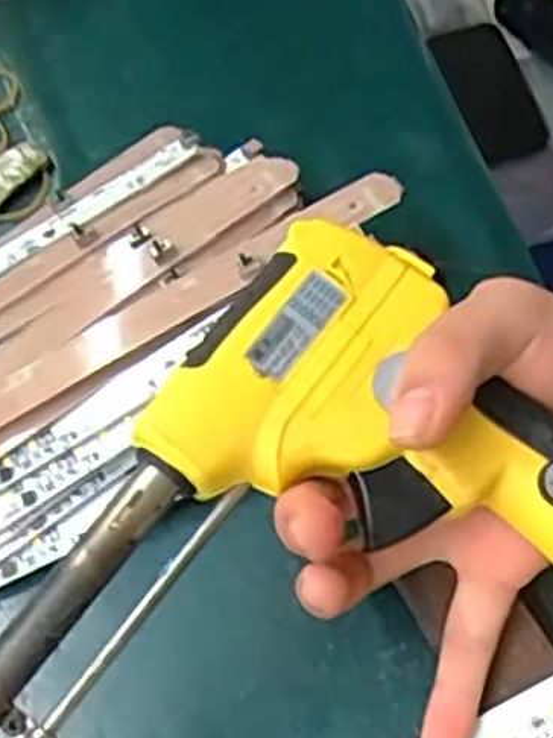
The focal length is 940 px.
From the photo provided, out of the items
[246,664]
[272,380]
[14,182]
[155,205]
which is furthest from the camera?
[14,182]

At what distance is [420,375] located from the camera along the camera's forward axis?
23.8cm

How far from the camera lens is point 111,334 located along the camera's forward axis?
335 mm

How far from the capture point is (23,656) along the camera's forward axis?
226 mm

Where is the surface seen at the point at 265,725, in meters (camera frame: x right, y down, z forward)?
(-0.004, 0.114, 0.292)

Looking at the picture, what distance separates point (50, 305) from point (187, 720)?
6.31 inches

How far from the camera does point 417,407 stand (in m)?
0.233

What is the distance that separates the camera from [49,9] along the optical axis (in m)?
0.484

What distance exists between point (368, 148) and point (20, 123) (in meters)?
0.159

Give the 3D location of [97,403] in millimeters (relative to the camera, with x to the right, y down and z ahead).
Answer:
(-60, 12, 327)

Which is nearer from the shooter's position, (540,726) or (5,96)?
(540,726)

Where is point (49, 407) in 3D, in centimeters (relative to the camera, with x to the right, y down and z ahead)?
(-7.7, 1.4, 32.8)

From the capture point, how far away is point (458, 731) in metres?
0.256

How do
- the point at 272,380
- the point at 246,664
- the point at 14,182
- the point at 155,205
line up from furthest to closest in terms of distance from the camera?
the point at 14,182, the point at 155,205, the point at 246,664, the point at 272,380

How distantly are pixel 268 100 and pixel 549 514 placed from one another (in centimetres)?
24.5

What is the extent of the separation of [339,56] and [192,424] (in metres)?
0.241

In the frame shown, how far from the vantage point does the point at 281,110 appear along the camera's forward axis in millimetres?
419

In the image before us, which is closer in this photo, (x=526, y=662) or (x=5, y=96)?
(x=526, y=662)

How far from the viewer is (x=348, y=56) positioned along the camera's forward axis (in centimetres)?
42.4

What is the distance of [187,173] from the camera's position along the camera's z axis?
1.271 feet

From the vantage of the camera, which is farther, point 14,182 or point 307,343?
point 14,182

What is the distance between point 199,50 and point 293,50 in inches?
1.77

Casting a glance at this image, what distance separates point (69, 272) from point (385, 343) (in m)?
0.158
